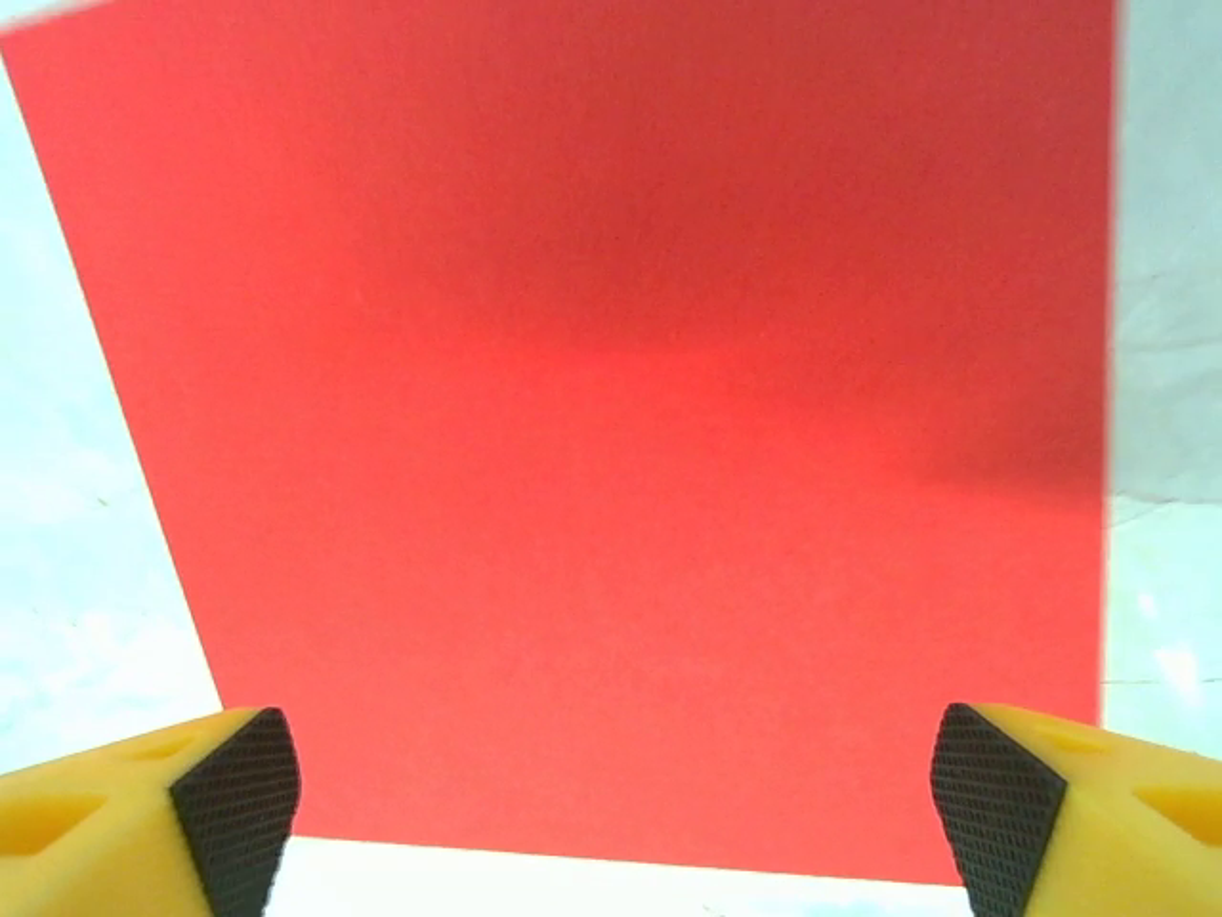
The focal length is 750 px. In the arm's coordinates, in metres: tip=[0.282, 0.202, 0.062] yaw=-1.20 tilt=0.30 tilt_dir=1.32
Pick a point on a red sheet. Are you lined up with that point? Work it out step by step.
Red sheet: pixel (608, 371)
Going straight down, the gripper lands at: (681, 569)
Gap right in the picture ≈ -0.013 m
Gap up in the picture ≈ 0.037 m
Picture right, in the arm's axes = (cos(yaw), sin(yaw)) = (cos(-1.20), sin(-1.20)) = (0.362, -0.932)
Picture up, in the arm's axes = (-sin(yaw), cos(yaw)) = (0.932, 0.362)
Move = gap right × picture right + gap up × picture up = -0.013 × (0.362, -0.932) + 0.037 × (0.932, 0.362) = (0.030, 0.026) m
Goal = tip + move = (0.282, 0.202) + (0.030, 0.026) = (0.312, 0.228) m
Length of the move = √(0.030² + 0.026²) = 0.040 m
Lined up (within 0.02 m)? 0.040 ≥ 0.02, so no
